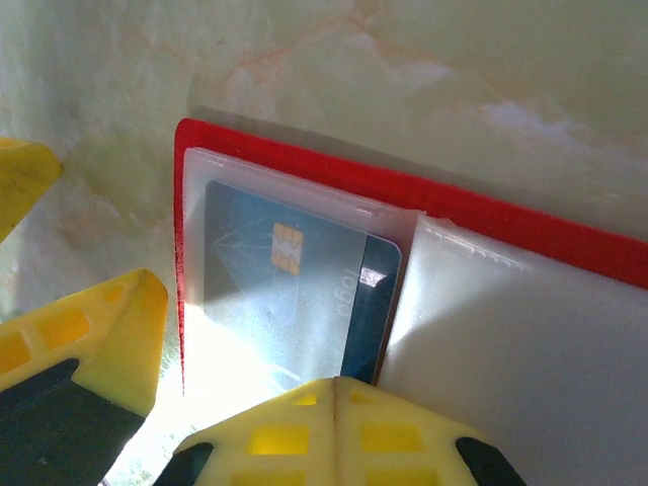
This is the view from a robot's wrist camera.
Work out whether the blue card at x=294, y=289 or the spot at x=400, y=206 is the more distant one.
blue card at x=294, y=289
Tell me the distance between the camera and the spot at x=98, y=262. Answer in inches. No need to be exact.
7
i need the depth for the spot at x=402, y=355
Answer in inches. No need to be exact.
3
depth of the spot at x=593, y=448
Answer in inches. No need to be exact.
3
